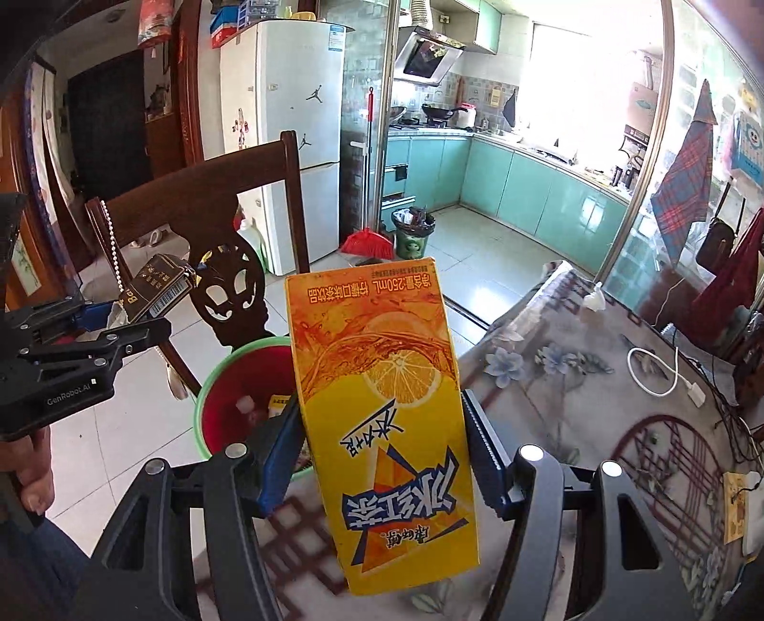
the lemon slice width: 0.020 metres
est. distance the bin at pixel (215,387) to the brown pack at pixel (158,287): 0.304 metres
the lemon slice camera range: 0.099 metres
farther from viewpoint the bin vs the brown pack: the bin
